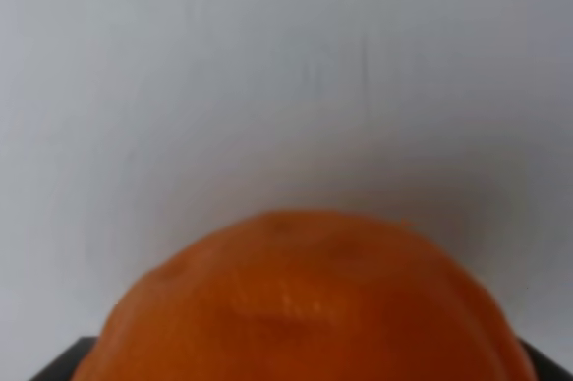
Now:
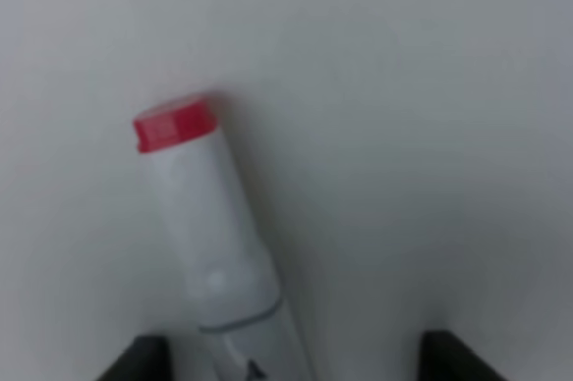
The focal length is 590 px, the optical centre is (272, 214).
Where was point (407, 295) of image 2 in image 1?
out of view
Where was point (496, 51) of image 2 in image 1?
out of view
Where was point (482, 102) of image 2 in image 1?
out of view
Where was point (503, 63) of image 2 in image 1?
out of view
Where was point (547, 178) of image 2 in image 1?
out of view
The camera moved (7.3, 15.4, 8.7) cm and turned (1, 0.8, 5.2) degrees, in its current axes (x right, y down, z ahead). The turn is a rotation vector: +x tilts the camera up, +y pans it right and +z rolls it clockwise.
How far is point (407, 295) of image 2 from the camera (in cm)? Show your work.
In image 1: out of view, so can't triangulate
Estimated depth ≈ 11.7 cm
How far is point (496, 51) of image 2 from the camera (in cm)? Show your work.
In image 1: out of view, so can't triangulate
Estimated depth ≈ 10.3 cm
